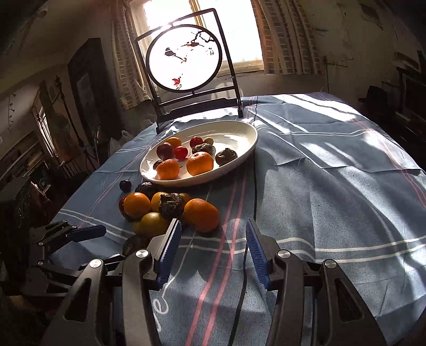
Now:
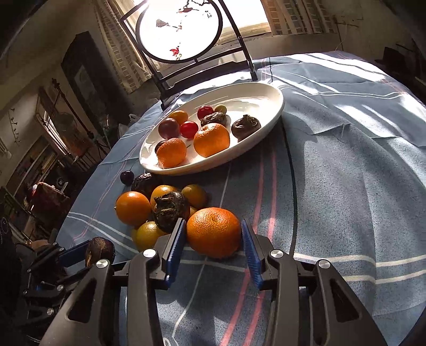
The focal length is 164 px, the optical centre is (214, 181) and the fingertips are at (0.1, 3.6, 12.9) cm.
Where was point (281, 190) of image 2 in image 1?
[246, 201]
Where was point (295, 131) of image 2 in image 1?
[263, 162]
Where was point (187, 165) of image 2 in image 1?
[179, 179]
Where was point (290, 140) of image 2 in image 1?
[257, 168]
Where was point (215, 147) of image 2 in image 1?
[202, 169]
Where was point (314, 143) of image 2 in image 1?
[274, 171]
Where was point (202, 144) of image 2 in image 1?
[192, 166]
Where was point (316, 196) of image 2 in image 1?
[269, 205]
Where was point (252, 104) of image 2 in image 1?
[233, 140]
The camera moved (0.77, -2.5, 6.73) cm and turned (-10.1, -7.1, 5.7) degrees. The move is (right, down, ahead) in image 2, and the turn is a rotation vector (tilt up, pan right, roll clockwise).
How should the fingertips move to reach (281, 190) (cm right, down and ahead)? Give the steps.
In image 1: (246, 201)
Lens distortion: small
Corrected for the turn = (246, 201) rotated by (10.1, 7.1, -5.7) degrees = (268, 168)
Parallax in y = 168 - 190 = -22 px
Pixels from centre = 168 - 181 = -13 px
Depth = (focal length * move down - pixels from centre * move ahead) / parallax = (164 * (-2.5) - (-13) * 6.73) / (-22) = (-410 - (-87.49)) / (-22) = -322.51 / (-22) = 14.7 cm
Right of the camera ~ 6.3 cm
Down from the camera ~ 0.9 cm
From the fingertips = (right, down, depth) - fingertips = (6.3, 0.9, 14.7) - (0.1, 3.6, 12.9) = (6.2, -2.7, 1.8) cm
Between the fingers? no
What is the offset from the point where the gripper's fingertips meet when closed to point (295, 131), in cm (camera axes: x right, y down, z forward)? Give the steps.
In image 1: (263, 162)
Lens distortion: too large to triangulate
Depth ~ 17.7 cm
Right of the camera ~ 9.9 cm
Down from the camera ~ -6.1 cm
From the fingertips = (right, down, depth) - fingertips = (9.9, -6.1, 17.7) - (0.1, 3.6, 12.9) = (9.8, -9.7, 4.8) cm
Between the fingers? no
